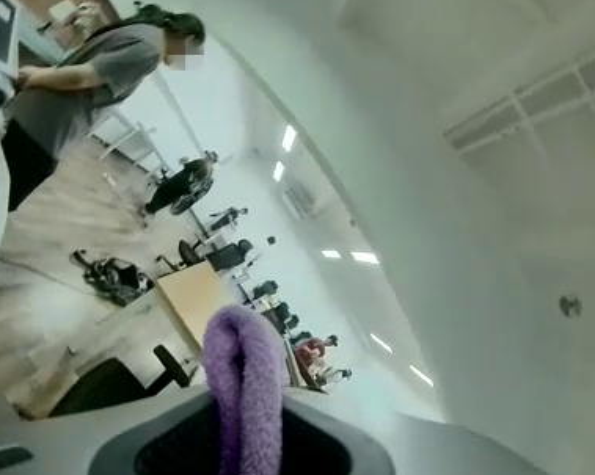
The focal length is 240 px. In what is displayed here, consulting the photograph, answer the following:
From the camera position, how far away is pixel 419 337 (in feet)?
7.39

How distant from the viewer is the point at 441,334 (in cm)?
222.7

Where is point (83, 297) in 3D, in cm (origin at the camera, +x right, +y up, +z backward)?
(-145.6, -38.7, -117.2)

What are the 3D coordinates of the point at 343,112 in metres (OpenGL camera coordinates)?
(0.440, 1.140, -2.086)

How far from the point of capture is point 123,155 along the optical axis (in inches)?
141.65

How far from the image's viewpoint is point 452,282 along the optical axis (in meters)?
2.17

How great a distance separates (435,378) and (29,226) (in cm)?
402.2

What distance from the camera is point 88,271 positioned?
52.35 inches

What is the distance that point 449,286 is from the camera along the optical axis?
2176mm

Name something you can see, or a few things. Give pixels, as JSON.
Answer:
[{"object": "cloth", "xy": [242, 442]}]

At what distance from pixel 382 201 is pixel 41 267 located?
2.65 meters

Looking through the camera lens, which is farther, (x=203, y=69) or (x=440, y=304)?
(x=203, y=69)

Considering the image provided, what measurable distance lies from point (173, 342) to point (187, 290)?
3.935 feet

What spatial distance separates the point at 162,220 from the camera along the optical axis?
12.676 feet

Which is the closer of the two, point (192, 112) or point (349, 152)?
point (349, 152)

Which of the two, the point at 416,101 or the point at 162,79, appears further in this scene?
the point at 162,79

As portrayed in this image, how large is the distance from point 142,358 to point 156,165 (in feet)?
14.64

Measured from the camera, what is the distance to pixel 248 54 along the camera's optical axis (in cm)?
198.9
